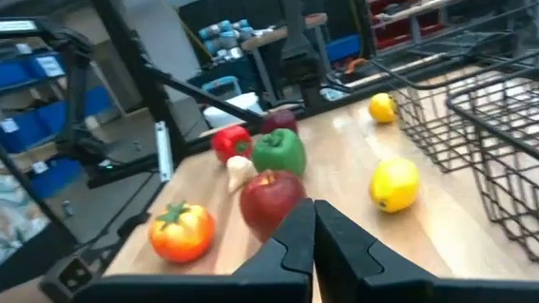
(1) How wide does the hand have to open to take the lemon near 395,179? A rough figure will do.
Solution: 5 cm
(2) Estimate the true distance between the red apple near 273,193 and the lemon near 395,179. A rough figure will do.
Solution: 13 cm
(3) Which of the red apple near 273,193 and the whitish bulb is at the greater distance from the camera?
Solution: the whitish bulb
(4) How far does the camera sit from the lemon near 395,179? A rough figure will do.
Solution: 32 cm
